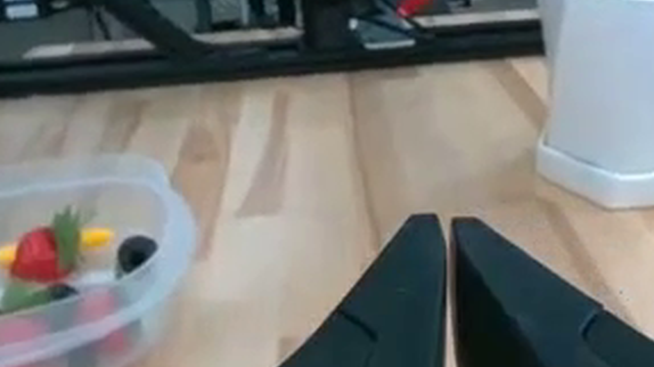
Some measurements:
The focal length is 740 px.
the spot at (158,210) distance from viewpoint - 44.9 cm
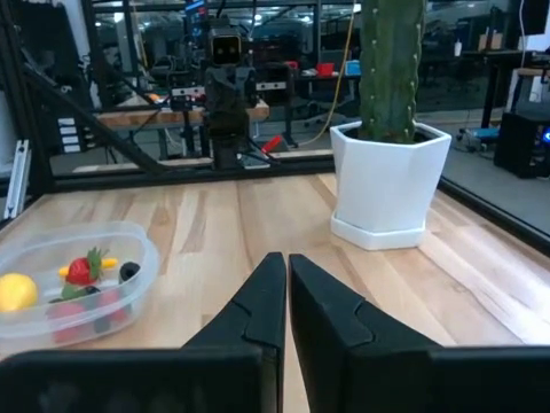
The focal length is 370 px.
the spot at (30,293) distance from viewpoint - 35.6 cm
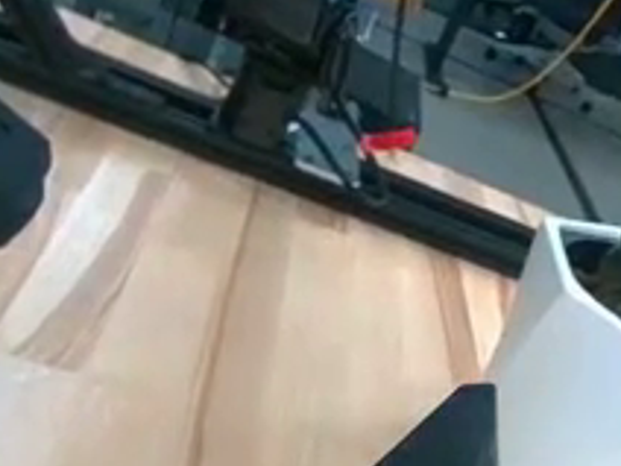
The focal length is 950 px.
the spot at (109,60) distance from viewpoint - 75.7 cm
